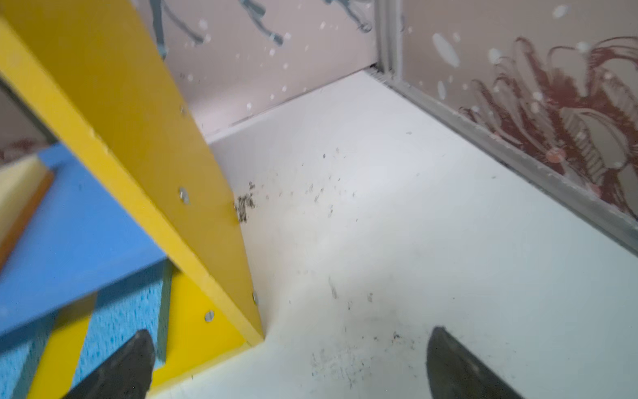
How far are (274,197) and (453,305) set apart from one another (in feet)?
0.71

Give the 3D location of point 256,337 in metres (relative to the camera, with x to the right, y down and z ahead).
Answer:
(-0.053, 0.108, 0.230)

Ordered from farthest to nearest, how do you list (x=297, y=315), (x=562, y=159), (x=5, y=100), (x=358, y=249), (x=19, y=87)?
(x=5, y=100) > (x=562, y=159) > (x=358, y=249) > (x=297, y=315) > (x=19, y=87)

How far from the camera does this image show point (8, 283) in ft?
0.43

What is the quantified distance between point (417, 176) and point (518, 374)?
0.610ft

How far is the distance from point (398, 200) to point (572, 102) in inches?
7.64

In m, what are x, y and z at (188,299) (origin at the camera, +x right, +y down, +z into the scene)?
(-0.132, 0.093, 0.266)

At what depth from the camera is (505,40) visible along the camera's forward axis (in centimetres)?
33.7

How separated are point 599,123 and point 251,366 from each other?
15.15 inches

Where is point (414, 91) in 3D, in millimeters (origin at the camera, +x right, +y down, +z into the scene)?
(177, -191, 528)

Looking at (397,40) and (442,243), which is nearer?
(442,243)

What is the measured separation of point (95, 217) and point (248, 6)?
1.412 feet

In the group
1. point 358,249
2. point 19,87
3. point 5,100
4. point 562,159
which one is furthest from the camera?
point 5,100

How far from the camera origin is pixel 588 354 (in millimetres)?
201

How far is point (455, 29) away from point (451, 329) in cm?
37.2

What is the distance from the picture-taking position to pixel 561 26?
0.28m

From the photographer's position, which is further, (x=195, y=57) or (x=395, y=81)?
(x=395, y=81)

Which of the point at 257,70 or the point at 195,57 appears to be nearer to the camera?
the point at 195,57

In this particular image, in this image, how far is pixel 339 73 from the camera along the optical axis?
1.861 ft

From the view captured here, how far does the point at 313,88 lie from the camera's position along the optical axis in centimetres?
56.8

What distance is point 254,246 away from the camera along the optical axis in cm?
30.6

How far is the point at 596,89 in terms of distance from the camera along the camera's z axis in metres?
0.28

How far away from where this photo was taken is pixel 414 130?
1.257 ft
